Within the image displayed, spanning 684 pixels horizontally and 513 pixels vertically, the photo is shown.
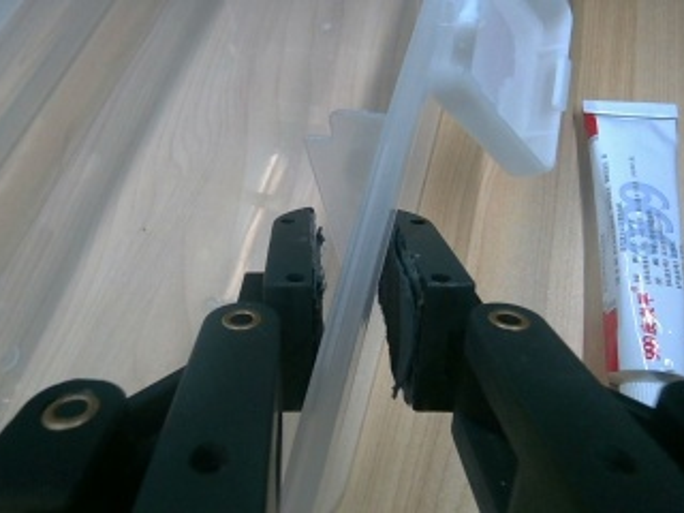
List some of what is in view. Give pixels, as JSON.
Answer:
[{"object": "latch", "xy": [509, 82]}]

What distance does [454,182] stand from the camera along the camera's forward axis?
0.199m

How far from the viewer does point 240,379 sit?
0.205 feet

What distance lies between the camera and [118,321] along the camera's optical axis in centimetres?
18.8

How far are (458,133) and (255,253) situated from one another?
10.4 cm

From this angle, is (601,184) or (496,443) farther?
(601,184)

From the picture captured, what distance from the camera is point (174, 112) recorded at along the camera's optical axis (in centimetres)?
23.6

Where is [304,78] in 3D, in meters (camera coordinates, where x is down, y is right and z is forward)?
(-0.091, -0.019, 0.235)

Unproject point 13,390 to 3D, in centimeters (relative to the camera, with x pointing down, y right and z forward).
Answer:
(5.4, -13.1, 17.7)

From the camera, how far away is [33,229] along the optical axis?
8.35 inches

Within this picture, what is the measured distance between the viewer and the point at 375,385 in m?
0.166

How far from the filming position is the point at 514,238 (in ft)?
0.606

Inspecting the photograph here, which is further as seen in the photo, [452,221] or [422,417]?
[452,221]

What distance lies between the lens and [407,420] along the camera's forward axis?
0.160 metres

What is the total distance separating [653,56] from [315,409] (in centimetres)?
22.9

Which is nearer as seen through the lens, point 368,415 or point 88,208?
point 368,415

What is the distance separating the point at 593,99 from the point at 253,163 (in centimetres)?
15.4

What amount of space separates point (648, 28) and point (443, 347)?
0.734 ft
